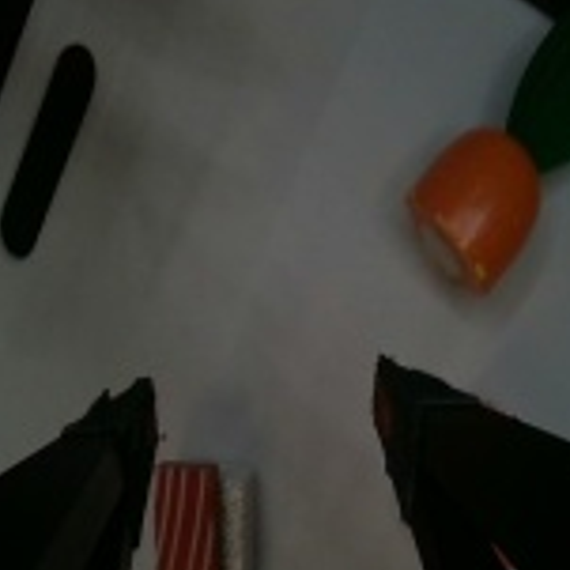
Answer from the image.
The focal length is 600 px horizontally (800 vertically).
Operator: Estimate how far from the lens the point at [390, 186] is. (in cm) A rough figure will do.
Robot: The point at [390, 186] sits about 24 cm away.
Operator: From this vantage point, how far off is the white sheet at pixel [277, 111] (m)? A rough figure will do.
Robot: That's 0.25 m.
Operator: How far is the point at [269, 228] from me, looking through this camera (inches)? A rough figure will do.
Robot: Looks like 10 in.
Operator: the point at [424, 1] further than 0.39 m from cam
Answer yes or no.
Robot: No.
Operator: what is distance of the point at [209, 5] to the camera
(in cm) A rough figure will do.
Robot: Its depth is about 26 cm.
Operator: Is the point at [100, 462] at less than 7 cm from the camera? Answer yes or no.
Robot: No.
